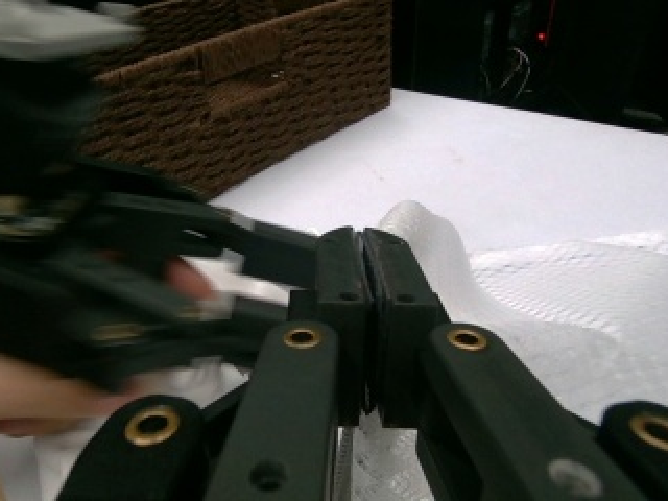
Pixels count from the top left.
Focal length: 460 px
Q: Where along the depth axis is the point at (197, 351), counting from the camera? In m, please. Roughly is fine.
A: 0.11 m
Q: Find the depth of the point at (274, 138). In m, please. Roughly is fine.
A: 0.41 m
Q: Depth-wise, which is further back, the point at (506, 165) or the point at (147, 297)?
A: the point at (506, 165)
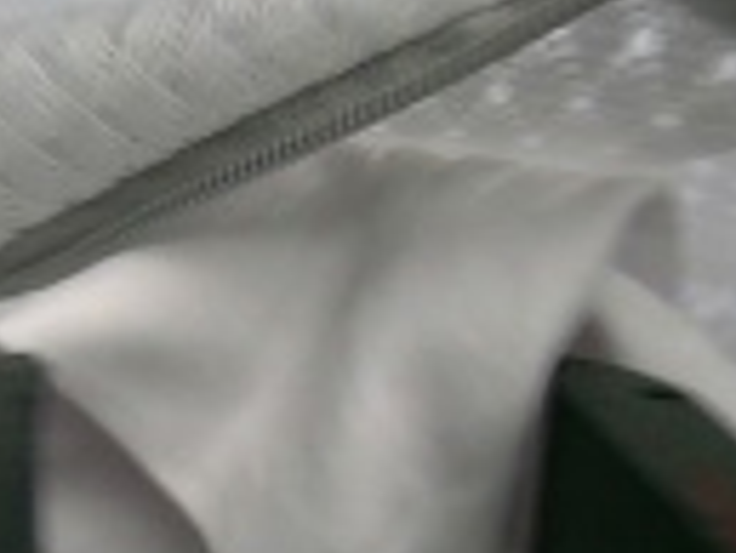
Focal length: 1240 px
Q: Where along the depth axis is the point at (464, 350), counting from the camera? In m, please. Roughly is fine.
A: 0.11 m
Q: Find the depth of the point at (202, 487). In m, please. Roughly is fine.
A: 0.11 m
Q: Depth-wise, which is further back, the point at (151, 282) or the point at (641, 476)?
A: the point at (151, 282)
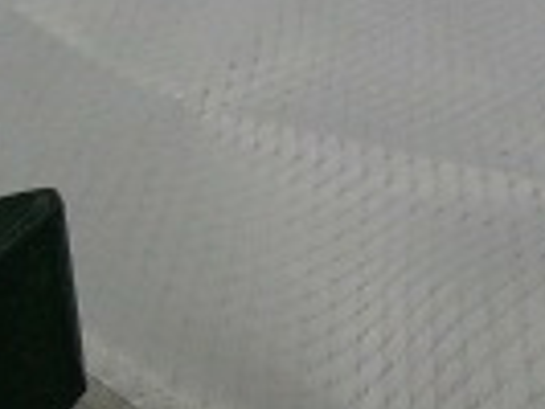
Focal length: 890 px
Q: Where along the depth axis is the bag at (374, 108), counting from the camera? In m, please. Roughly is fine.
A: 0.25 m
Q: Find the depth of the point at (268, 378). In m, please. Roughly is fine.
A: 0.19 m
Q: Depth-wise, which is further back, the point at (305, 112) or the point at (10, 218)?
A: the point at (305, 112)
